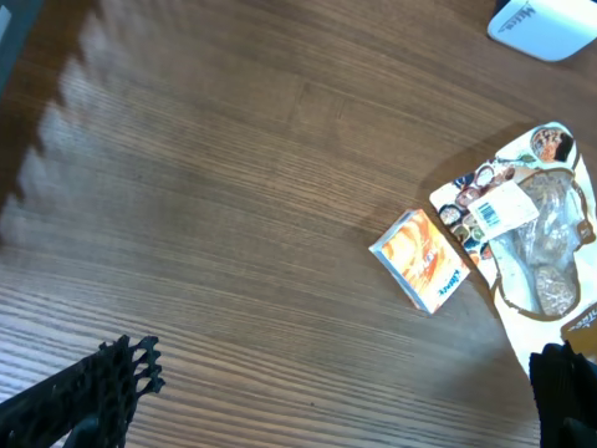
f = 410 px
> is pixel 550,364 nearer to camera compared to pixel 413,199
yes
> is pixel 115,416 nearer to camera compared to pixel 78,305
yes
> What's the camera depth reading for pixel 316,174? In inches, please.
13.3
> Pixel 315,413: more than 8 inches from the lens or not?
yes
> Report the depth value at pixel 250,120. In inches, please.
13.1
